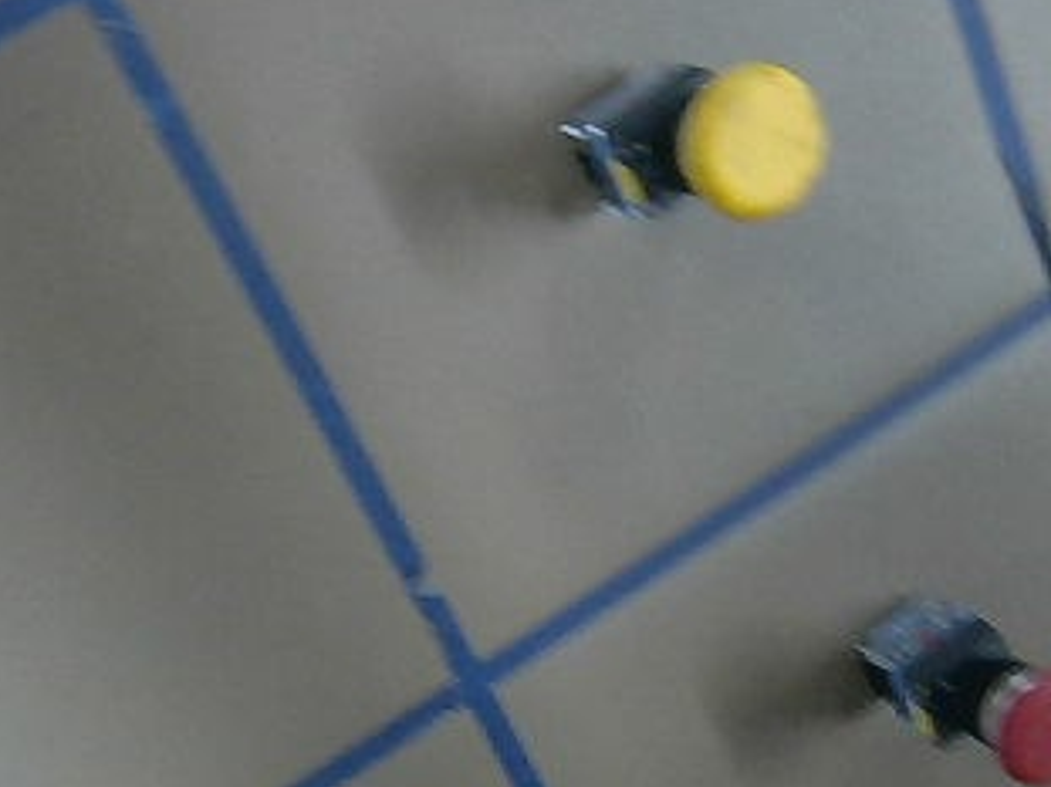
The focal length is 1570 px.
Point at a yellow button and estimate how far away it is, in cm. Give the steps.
Location: (751, 146)
Endpoints: (720, 210), (789, 71)
Apparent size = √((789 - 720)² + (210 - 71)²) = 155 px
True size ≈ 3.8 cm
Distance = focal length · true size / apparent size = 1570 · 3.8 / 155 = 38.5 cm
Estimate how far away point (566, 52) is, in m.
0.458
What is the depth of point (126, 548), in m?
0.465
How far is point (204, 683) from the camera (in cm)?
48.5
